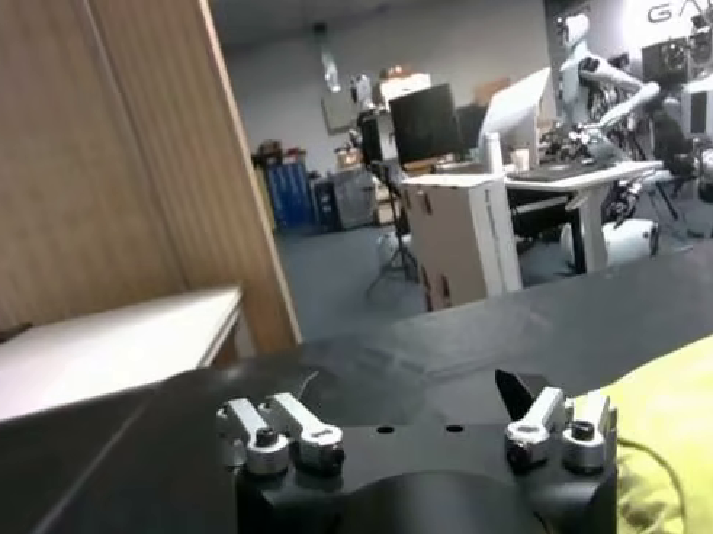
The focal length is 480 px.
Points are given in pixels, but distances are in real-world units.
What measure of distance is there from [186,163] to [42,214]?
0.445 meters

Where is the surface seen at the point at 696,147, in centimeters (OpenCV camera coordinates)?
(127.4, -44.9, 170.0)

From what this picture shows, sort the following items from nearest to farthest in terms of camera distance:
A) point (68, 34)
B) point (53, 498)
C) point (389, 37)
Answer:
point (53, 498), point (68, 34), point (389, 37)

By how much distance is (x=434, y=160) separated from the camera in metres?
2.254

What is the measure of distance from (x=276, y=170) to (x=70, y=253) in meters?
5.436

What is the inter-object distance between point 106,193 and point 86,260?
19.7cm

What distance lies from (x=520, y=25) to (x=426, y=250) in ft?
20.441

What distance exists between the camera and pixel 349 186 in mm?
5990

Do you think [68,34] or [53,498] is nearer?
[53,498]

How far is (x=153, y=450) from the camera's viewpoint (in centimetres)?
46.2

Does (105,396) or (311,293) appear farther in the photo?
(311,293)

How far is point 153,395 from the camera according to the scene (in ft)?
1.933

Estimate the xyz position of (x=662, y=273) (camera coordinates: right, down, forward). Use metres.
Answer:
(0.418, 0.009, 0.621)

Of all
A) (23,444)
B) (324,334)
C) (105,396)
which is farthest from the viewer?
(324,334)

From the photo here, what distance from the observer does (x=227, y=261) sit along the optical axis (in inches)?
49.93

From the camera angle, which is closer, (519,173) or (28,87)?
(28,87)

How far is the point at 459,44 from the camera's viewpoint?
6.536 m

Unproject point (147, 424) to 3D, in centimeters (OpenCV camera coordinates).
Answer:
(-22.0, 16.6, 51.7)

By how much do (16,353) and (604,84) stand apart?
2909 millimetres

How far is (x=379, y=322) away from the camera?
285.1 centimetres

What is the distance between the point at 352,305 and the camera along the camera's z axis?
10.672ft

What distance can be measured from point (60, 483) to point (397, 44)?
681.3 centimetres

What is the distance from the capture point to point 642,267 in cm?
65.8
